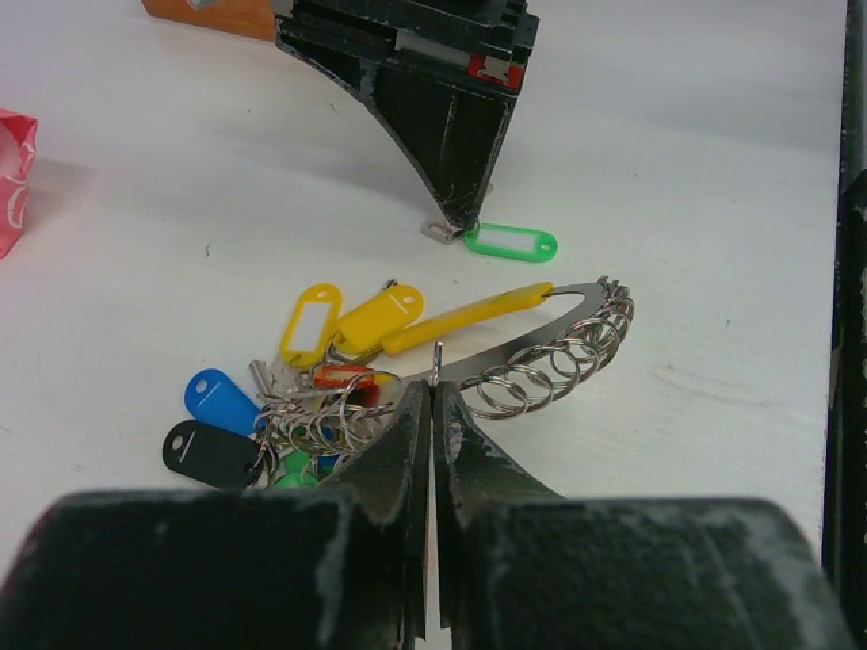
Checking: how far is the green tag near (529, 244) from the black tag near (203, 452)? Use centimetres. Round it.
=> Approximately 18 cm
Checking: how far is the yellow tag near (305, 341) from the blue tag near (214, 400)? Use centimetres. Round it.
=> Approximately 5 cm
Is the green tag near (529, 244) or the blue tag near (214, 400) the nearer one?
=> The blue tag
